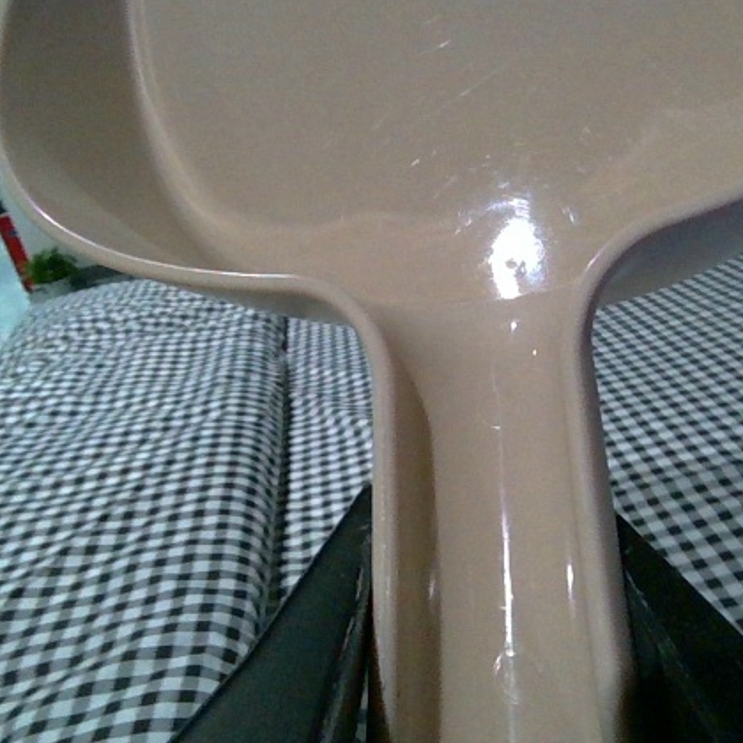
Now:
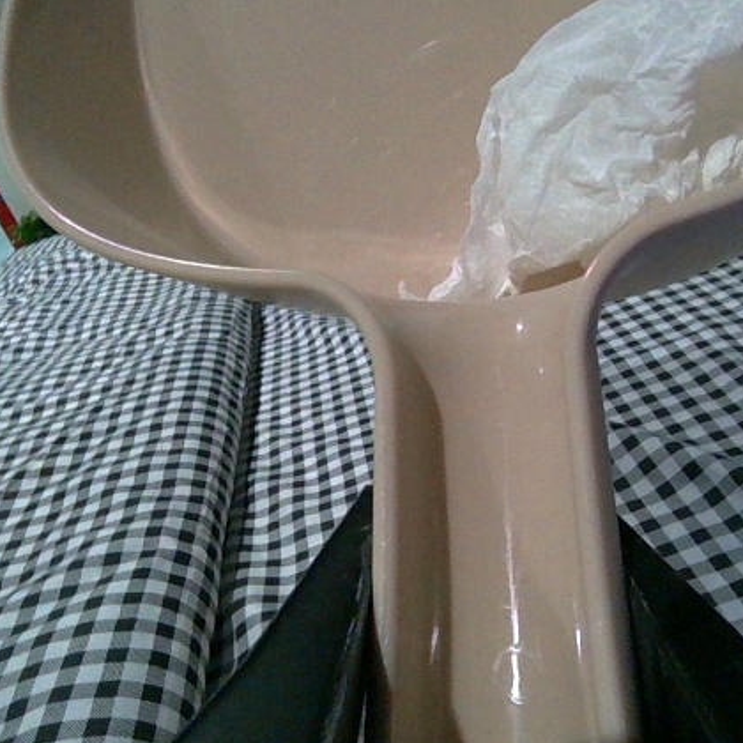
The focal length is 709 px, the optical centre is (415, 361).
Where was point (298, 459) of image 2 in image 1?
hidden
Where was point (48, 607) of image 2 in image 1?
[103, 698]
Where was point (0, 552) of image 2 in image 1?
[48, 632]
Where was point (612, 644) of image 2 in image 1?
on the gripper
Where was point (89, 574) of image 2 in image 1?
[142, 666]
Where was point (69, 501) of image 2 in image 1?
[116, 584]
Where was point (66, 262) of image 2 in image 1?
[96, 321]
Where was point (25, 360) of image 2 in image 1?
[61, 423]
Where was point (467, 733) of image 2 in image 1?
moved
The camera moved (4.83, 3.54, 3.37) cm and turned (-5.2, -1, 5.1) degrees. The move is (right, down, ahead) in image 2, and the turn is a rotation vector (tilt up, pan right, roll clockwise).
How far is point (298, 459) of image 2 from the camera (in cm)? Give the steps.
Same point in image 1: hidden, so can't triangulate
Estimated depth ~ 60.9 cm
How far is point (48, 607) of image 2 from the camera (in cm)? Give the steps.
Same point in image 1: (103, 698)
Lens distortion: small
With the camera's turn undone = (103, 698) rotated by (5.2, 1, -5.1) degrees = (156, 644)
Shift in x = 156 - 48 = 108 px
Pixels from centre = 156 - 415 = -259 px
Depth = (focal length * move right - pixels from centre * move ahead) / shift = (709 * 4.83 - (-259) * 3.37) / 108 = (3424.47 - (-872.83)) / 108 = 4297.3 / 108 = 39.8 cm
